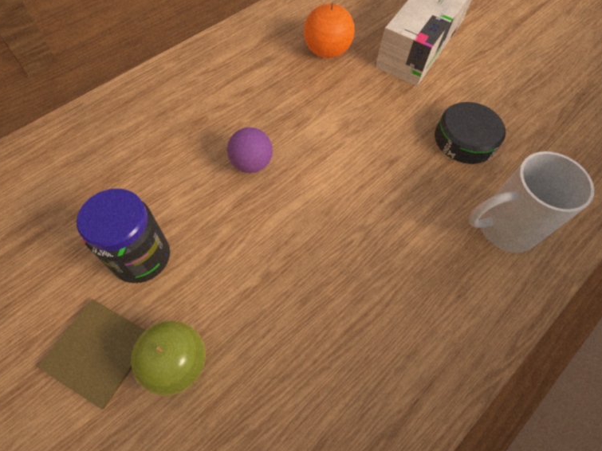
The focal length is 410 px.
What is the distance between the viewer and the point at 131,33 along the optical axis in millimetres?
1571

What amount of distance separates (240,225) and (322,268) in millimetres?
112

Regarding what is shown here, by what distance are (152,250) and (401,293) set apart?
27.4cm

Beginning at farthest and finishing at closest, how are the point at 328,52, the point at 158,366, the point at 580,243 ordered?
the point at 328,52 → the point at 580,243 → the point at 158,366

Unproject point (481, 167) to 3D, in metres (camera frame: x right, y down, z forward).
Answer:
(0.241, -0.077, 0.554)

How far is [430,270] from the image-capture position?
481 mm

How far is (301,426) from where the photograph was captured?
398mm

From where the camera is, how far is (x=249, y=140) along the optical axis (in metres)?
0.487

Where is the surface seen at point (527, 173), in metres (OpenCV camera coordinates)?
(0.259, -0.060, 0.474)

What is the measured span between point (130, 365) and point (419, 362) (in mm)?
296

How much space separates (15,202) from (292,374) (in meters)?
0.392

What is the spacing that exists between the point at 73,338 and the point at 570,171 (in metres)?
0.552

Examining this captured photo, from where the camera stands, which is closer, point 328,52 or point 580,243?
point 580,243

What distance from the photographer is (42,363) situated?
0.406m

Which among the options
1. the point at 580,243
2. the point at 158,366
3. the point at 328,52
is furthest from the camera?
the point at 328,52

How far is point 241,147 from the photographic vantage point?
48.6 centimetres

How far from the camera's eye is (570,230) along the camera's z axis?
1.688ft

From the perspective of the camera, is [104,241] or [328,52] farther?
[328,52]

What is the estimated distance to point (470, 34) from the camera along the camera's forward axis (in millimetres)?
680

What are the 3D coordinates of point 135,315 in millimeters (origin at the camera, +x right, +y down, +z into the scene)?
(-178, 97, 440)

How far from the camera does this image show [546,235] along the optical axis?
18.12 inches

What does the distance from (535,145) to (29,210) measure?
0.667 metres
